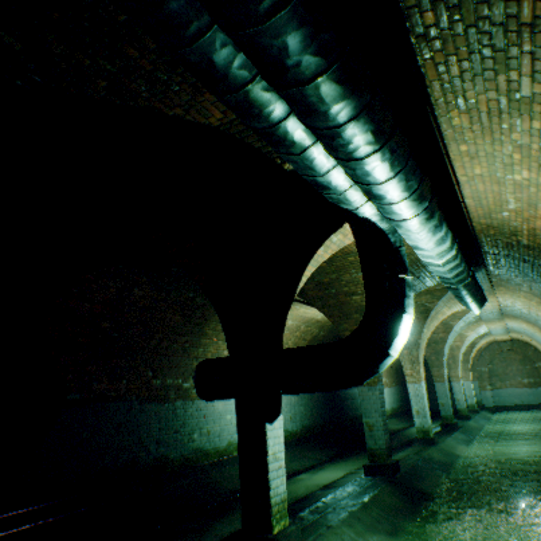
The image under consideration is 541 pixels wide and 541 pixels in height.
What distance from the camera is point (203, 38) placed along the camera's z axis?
2.47m

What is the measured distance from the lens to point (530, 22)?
2.89 m

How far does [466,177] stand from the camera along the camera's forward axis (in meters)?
5.75

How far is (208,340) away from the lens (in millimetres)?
12277

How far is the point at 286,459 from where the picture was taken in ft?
47.2

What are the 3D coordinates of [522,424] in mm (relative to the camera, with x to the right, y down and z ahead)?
(12812, 7754, 22187)

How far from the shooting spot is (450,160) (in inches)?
209

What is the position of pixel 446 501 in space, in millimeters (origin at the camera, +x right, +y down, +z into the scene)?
(3284, 4281, 8262)

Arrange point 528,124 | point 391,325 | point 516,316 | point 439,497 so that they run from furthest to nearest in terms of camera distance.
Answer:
point 516,316, point 439,497, point 391,325, point 528,124

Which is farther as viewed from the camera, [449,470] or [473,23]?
[449,470]

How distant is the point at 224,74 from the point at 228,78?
0.05m

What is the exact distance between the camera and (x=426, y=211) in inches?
178

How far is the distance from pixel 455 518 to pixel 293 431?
9582mm

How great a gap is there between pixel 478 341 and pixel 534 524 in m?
20.6

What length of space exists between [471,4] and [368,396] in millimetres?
8363

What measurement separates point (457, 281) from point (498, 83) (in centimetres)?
445

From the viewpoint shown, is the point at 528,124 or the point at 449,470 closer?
the point at 528,124

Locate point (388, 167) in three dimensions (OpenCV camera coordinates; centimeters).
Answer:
(96, -85, 345)

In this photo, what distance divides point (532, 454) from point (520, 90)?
1344 cm

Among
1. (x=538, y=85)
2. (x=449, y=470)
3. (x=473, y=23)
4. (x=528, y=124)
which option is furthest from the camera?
(x=449, y=470)

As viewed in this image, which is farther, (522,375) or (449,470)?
(522,375)

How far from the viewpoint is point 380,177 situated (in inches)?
141

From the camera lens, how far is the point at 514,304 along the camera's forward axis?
15.1 m
